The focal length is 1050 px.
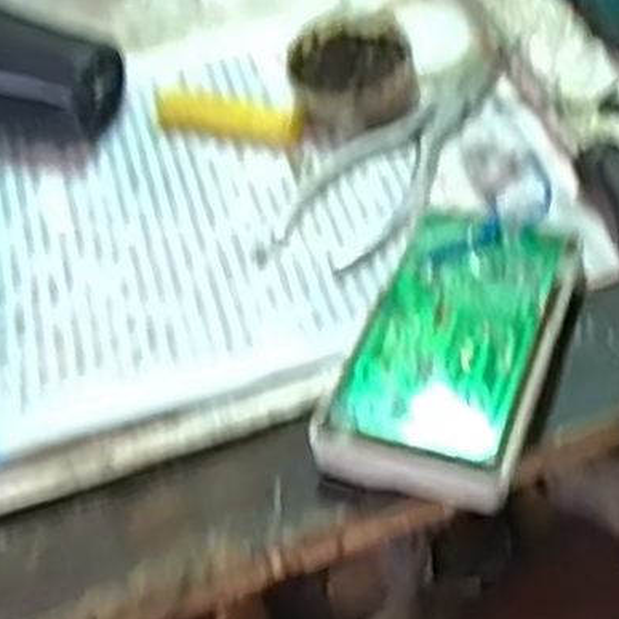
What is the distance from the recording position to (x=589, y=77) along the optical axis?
0.459m

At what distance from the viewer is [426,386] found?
0.336 m

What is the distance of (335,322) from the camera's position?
387 millimetres

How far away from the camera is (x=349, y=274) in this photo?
0.403m

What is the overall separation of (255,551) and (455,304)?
10.3cm

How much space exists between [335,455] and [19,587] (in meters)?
0.103

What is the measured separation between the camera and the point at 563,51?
469mm

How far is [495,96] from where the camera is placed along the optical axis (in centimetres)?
45.7

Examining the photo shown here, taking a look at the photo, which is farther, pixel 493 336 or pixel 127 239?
pixel 127 239

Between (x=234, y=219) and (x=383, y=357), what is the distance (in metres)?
0.114

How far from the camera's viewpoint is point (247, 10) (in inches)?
20.29

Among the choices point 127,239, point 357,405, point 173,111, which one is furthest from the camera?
point 173,111

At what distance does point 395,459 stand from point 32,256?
7.32 inches

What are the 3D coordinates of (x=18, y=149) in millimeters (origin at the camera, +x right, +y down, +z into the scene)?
(-124, -70, 477)

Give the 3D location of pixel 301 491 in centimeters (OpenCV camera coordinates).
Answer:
(-0.2, 5.9, 34.4)

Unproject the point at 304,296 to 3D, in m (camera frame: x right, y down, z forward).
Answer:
(-0.001, -0.005, 0.397)

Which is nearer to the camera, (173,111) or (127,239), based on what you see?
(127,239)

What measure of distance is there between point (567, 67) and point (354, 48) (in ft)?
0.317

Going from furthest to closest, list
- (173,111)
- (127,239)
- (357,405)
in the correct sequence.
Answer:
(173,111) > (127,239) > (357,405)

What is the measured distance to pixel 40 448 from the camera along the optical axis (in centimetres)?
36.7

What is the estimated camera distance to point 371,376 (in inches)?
13.38

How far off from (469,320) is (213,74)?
0.207 m

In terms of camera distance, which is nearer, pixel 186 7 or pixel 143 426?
pixel 143 426
